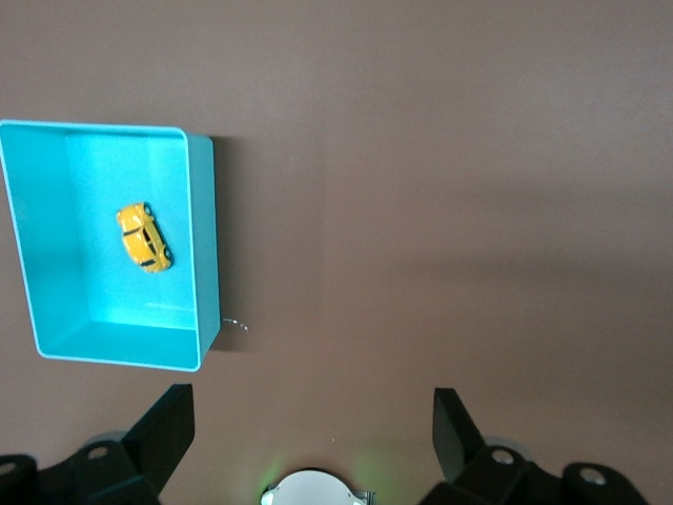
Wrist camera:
(1) Scanning this image left to right, as in English, would you reach the car before or after the centre?
Solution: Before.
(2) If the hand sits mid-frame, which side of it, right or left, has less room to spare because of the car?
Solution: Left.
